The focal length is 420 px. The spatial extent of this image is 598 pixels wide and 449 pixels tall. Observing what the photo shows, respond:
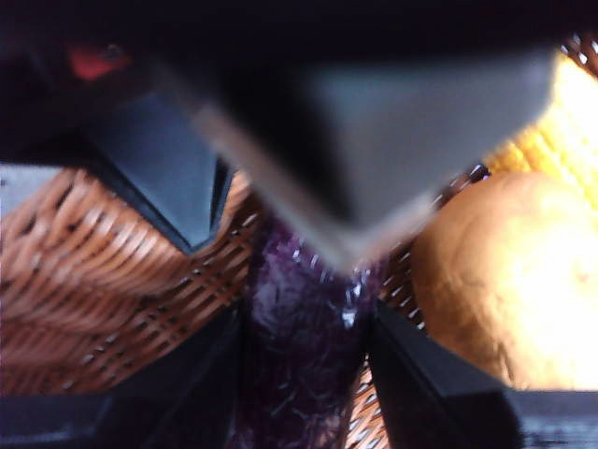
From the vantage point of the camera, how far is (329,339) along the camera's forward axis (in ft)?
0.326

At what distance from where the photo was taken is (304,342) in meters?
0.098

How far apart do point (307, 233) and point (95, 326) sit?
0.128 m

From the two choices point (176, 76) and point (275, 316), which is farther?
point (275, 316)

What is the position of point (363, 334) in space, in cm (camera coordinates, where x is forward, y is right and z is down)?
(10.3, 1.4, 2.6)

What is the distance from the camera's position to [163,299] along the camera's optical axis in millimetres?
172

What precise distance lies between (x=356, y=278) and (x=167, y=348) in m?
0.105

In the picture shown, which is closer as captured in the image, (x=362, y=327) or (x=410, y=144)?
(x=410, y=144)

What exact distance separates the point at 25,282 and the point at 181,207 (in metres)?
0.079

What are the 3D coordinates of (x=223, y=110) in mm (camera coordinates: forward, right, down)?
(60, -12, -16)

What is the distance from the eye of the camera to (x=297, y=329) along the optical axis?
98mm

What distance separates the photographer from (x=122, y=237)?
15.5 centimetres

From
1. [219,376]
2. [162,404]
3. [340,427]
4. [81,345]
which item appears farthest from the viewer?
[81,345]

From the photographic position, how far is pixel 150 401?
0.056 metres

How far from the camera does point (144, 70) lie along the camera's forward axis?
79 mm

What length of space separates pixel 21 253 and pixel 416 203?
5.51 inches

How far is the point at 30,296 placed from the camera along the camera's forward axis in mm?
152
